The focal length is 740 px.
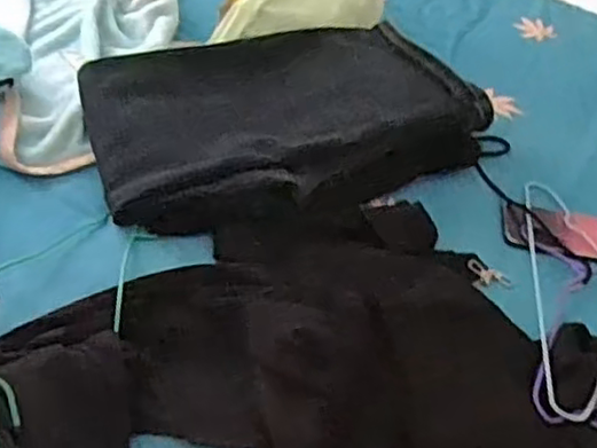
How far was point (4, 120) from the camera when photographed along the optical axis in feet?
2.950

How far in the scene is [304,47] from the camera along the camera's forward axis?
1.030m

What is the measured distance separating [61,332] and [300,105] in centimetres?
42.9

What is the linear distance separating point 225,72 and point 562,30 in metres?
0.629

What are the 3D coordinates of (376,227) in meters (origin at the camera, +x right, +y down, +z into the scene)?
(0.089, 0.004, 0.858)

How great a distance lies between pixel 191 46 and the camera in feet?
3.416

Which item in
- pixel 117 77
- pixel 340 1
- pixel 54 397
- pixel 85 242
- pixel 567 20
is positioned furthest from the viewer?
pixel 567 20

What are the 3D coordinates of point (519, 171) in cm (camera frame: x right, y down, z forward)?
(29.8, -7.1, 102.5)

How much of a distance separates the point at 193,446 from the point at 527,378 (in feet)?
1.057

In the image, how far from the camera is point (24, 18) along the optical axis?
1.113 metres

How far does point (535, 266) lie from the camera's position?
87.0 centimetres

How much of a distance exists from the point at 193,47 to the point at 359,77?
0.800 feet

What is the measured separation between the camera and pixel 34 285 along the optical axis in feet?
2.514

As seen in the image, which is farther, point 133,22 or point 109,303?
point 133,22

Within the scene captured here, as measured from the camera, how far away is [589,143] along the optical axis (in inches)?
44.47

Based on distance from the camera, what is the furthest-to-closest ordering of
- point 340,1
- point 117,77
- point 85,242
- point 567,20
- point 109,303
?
1. point 567,20
2. point 340,1
3. point 117,77
4. point 85,242
5. point 109,303

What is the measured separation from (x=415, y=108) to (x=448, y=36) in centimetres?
39.0

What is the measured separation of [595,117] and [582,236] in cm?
32.5

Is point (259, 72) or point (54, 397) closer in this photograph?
point (54, 397)

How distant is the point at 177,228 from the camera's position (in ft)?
2.795

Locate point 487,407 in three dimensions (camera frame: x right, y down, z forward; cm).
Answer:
(17.2, 16.7, 69.2)

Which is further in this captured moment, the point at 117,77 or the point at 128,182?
the point at 117,77

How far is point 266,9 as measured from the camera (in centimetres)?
103.8
